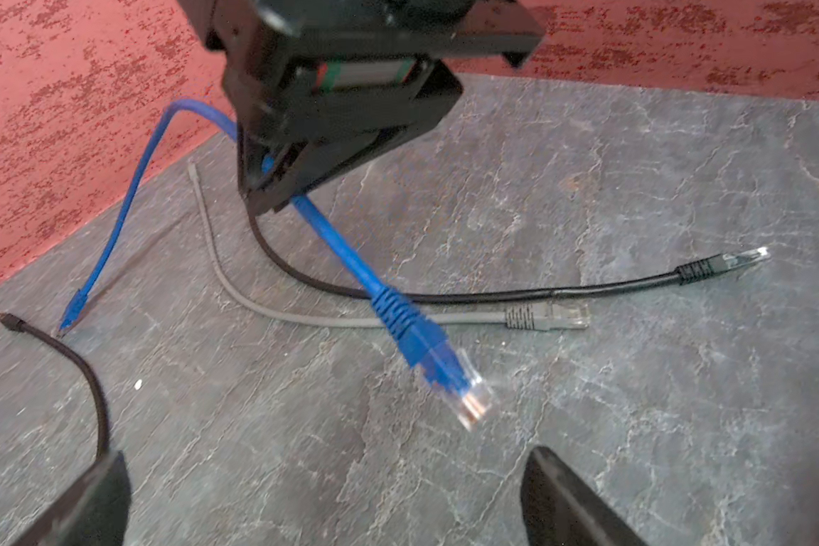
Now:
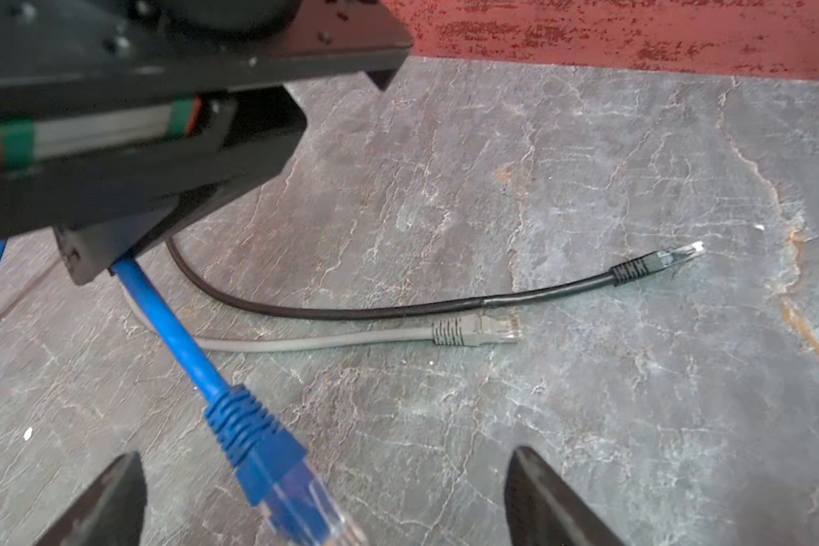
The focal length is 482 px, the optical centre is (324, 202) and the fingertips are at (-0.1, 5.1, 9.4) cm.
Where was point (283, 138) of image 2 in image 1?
[447, 98]
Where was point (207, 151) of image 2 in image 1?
[407, 99]
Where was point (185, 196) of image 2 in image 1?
[383, 132]
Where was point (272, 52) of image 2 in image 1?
[463, 31]
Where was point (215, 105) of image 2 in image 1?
[424, 64]
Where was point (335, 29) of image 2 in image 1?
[495, 19]
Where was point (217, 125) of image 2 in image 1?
[420, 79]
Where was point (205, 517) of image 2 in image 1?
[301, 458]
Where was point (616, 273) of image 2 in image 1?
[681, 272]
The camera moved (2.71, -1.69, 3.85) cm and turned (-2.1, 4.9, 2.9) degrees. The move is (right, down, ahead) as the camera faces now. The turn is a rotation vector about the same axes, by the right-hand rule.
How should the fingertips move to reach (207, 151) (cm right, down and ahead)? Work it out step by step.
In image 1: (407, 99)
Lens distortion: small
With the camera's turn undone = (407, 99) rotated by (2.1, -4.9, -2.9) degrees = (360, 79)
Shift in x = 360 − 207 = 153 px
Pixels from centre = 360 − 324 = 36 px
Depth = (focal length × move right − pixels from centre × move ahead) ÷ shift = (482 × 2.71 − 36 × 3.85) ÷ 153 = (1306.22 − 138.6) ÷ 153 = 1167.62 ÷ 153 = 7.6 cm
Right of the camera = (x − centre x) × depth ÷ focal length = (207 − 324) × 7.6 ÷ 482 = -1.8 cm
Down from the camera = (y − centre y) × depth ÷ focal length = (151 − 202) × 7.6 ÷ 482 = -0.8 cm
Offset = (right, down, depth) − fingertips = (-1.8, -0.8, 7.6) − (-0.1, 5.1, 9.4) = (-1.7, -5.9, -1.8) cm
Would the fingertips close on that exact spot? no
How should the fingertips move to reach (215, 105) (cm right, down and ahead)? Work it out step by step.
In image 1: (424, 64)
Lens distortion: small
With the camera's turn undone = (424, 64) rotated by (2.1, -4.9, -2.9) degrees = (375, 43)
Shift in x = 375 − 215 = 160 px
Pixels from centre = 375 − 324 = 51 px
Depth = (focal length × move right − pixels from centre × move ahead) ÷ shift = (482 × 2.71 − 51 × 3.85) ÷ 160 = (1306.22 − 196.35) ÷ 160 = 1109.87 ÷ 160 = 6.9 cm
Right of the camera = (x − centre x) × depth ÷ focal length = (215 − 324) × 6.9 ÷ 482 = -1.6 cm
Down from the camera = (y − centre y) × depth ÷ focal length = (105 − 202) × 6.9 ÷ 482 = -1.4 cm
Offset = (right, down, depth) − fingertips = (-1.6, -1.4, 6.9) − (-0.1, 5.1, 9.4) = (-1.5, -6.5, -2.5) cm
Would the fingertips close on that exact spot? no
